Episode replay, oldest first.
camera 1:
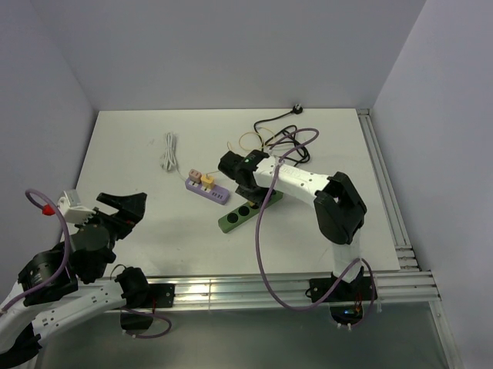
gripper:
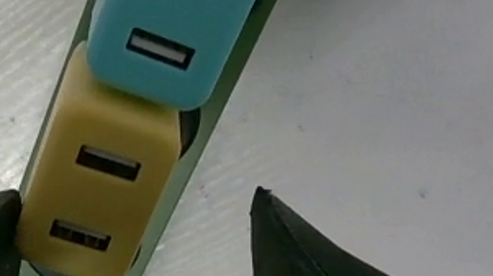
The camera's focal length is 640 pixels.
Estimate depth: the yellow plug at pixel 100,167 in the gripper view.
12.9 cm

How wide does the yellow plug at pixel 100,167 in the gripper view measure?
2.6 cm

